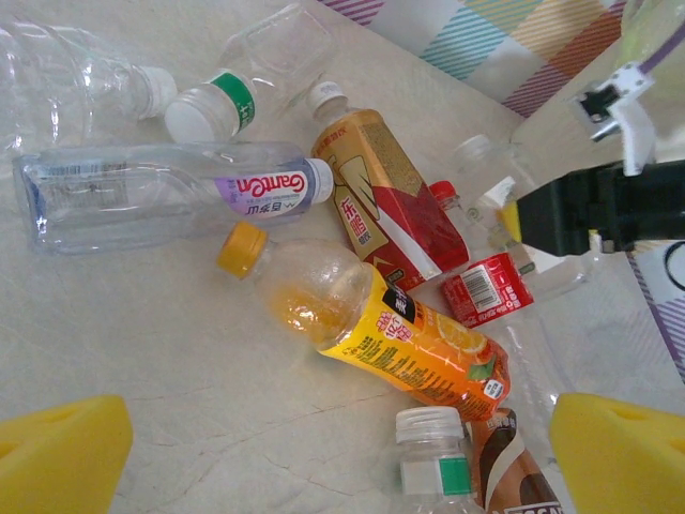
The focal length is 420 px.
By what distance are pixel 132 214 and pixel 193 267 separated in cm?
5.9

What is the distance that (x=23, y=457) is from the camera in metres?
0.064

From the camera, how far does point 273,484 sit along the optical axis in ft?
0.741

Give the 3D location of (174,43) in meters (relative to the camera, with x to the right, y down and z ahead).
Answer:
(-0.127, -0.170, 0.328)

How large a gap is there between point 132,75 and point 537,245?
313mm

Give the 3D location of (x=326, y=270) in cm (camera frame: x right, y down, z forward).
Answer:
(-0.5, 0.7, 24.1)

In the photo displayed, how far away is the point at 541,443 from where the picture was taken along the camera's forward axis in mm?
355

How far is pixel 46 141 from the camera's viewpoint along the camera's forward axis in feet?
0.757

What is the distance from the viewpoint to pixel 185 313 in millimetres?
241

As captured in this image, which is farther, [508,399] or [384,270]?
[508,399]

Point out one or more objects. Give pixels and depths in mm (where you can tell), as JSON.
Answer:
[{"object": "orange juice bottle", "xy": [385, 327], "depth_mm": 243}, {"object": "green band", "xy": [455, 475]}, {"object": "brown bottle", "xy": [514, 471], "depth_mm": 263}, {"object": "clear purple-labelled bottle", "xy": [162, 193]}, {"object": "red-and-gold bottle", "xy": [385, 205], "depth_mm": 292}]

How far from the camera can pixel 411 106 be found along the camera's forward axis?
1.597 feet

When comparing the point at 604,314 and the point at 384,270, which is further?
the point at 604,314

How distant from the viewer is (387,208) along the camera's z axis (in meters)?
0.292

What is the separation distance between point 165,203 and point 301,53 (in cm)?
17.8

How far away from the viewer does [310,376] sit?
26.7cm

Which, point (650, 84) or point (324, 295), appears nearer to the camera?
point (324, 295)

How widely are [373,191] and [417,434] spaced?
160mm
